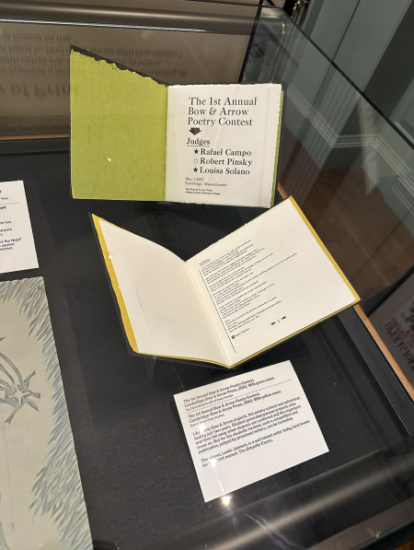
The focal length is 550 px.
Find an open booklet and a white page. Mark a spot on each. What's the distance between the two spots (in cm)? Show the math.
Open booklet: at (225, 288), depth: about 64.3 cm
White page: at (267, 283), depth: about 63.0 cm
Gap across the image: about 4.8 cm
Depth gap = 64.3 - 63.0 = 1.3 cm
Straight-line distance = sqrt(gap across the image^2 + depth gap^2) = sqrt(4.8^2 + 1.3^2) = 5.0 cm
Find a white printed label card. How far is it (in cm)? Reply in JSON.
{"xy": [249, 427], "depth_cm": 57.8}
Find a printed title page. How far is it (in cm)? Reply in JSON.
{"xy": [222, 144], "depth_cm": 69.8}
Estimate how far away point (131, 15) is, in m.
0.710
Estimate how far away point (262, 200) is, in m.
0.722
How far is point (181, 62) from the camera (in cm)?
77.7
